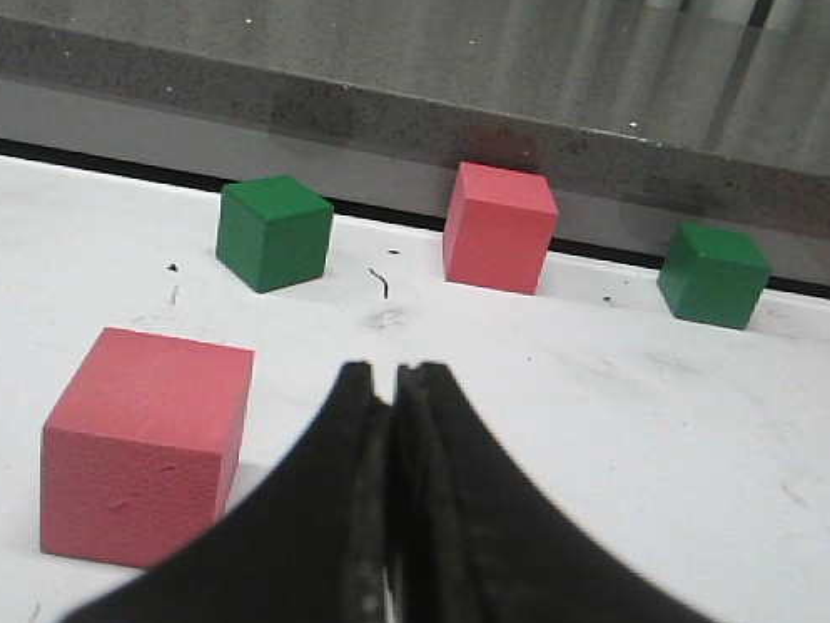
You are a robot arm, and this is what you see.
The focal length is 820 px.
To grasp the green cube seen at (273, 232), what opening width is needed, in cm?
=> 6.6 cm.
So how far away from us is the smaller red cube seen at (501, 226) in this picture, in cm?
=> 50.7 cm.
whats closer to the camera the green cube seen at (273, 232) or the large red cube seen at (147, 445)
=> The large red cube.
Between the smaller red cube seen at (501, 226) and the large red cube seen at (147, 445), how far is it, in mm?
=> 288 mm.
